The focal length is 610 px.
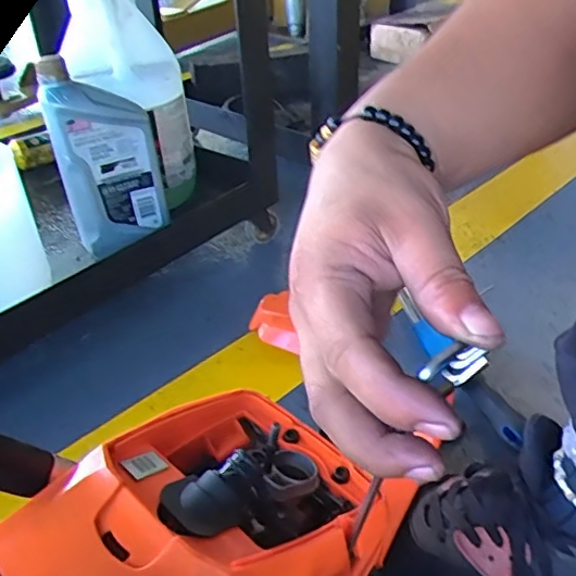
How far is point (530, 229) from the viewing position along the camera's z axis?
0.872m

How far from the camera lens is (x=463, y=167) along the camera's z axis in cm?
30.9

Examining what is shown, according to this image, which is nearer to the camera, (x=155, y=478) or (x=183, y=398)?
(x=155, y=478)

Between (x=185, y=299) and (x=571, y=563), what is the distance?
19.65 inches

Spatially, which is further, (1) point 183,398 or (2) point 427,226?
(1) point 183,398

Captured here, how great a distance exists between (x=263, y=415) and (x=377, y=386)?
0.175m

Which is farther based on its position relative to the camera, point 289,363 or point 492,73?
point 289,363

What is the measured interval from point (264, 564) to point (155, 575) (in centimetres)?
4.3

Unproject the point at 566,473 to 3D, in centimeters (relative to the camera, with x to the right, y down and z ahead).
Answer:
(17.3, 11.5, 37.6)

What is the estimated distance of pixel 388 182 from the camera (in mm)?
251

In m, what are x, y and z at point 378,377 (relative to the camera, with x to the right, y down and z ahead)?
(0.031, 0.031, 0.209)

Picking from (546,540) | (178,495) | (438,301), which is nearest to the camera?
(438,301)

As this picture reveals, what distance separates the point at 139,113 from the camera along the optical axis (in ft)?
2.280

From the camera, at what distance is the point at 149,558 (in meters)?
0.243

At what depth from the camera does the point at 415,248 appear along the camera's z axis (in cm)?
23.5

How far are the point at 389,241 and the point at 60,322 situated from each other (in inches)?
18.32

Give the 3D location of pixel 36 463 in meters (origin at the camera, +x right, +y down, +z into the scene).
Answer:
(-0.121, 0.085, 0.292)

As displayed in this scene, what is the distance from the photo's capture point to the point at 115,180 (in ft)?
2.250

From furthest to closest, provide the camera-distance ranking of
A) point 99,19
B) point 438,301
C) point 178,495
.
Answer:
point 99,19 > point 178,495 > point 438,301

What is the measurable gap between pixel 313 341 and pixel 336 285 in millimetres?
29

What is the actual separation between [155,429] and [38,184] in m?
0.696

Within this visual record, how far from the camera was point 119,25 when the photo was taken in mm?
739

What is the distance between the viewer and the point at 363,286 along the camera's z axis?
236 mm
